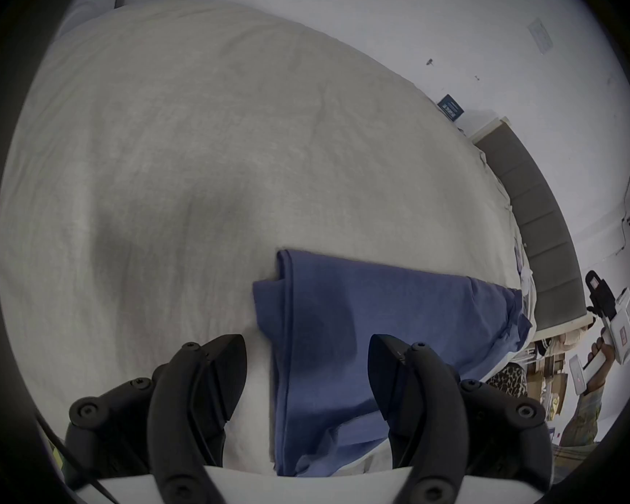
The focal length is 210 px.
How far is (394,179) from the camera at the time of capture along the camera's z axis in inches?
8.93

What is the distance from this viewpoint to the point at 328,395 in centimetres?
11.1

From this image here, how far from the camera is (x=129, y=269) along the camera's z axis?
0.270ft

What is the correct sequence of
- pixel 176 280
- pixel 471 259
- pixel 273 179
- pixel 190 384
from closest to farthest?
pixel 190 384, pixel 176 280, pixel 273 179, pixel 471 259

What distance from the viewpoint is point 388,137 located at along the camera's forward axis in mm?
261

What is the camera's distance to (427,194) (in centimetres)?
26.2

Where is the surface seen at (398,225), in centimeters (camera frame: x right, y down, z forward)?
(8.6, -2.7, 20.0)

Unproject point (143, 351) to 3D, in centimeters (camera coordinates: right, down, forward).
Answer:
(-8.9, 5.3, 7.4)

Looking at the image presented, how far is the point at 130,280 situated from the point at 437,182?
15.83 inches

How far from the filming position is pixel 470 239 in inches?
12.20

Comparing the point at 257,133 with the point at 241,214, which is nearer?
the point at 241,214

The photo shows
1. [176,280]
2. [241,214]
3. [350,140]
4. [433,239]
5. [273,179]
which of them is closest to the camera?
[176,280]

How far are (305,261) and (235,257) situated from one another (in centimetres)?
4.3

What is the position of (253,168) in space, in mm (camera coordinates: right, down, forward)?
(-46, -62, 140)

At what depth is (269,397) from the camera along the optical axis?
0.324 ft

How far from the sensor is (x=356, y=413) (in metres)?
0.115

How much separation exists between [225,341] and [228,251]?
0.052 meters

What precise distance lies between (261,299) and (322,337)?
0.044 metres

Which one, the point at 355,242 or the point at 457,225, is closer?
the point at 355,242

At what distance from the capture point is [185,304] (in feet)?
0.310

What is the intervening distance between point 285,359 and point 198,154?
0.149 m

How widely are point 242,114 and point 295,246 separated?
0.431 ft

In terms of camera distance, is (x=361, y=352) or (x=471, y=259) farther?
(x=471, y=259)
